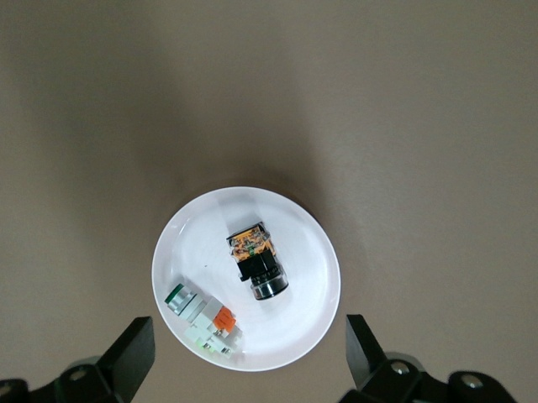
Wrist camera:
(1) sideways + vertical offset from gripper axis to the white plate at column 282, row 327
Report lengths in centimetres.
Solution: right by 2.4 and down by 8.2
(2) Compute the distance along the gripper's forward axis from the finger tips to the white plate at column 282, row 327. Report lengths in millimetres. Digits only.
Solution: 151
